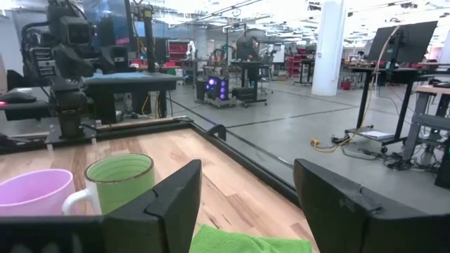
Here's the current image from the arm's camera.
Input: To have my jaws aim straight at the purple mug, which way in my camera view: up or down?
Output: Down.
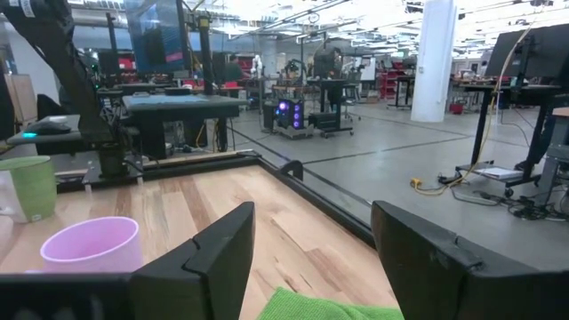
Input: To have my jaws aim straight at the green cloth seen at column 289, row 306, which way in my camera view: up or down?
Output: Down.
